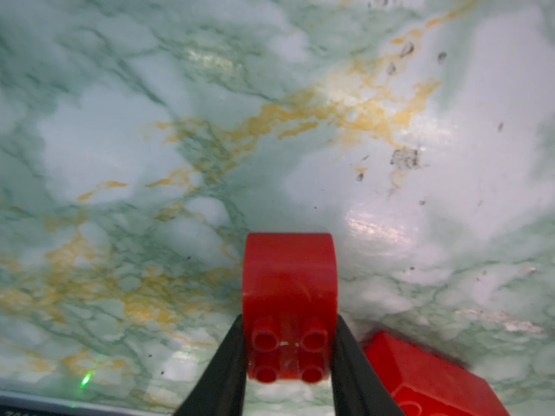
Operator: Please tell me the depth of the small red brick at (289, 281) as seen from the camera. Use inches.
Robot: The small red brick at (289, 281) sits about 3.2in away.
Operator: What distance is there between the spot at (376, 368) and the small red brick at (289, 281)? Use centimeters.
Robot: approx 5.8cm
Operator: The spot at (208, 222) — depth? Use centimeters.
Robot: I'd say 9.0cm.
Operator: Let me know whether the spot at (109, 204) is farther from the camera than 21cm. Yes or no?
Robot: no
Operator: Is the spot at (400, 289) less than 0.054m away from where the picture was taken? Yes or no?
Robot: no
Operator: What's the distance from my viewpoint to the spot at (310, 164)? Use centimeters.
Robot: Close to 7.9cm.
